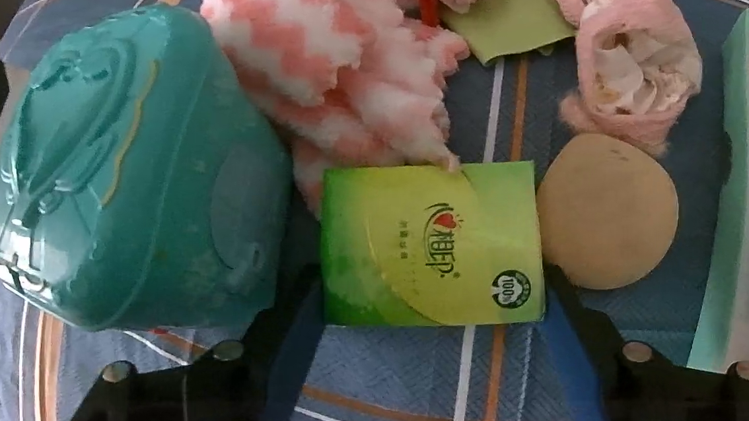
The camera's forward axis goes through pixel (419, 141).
From the gripper camera's point of view, where exactly is the green tissue pack? Please answer with x, y, z in millimeters using the axes x right, y down, z forward.
(1, 22, 109)

Determine the vector, in millimeters, from the camera's origin to the tan round puff, with components along x right, y down, z forward.
(56, 17, 115)

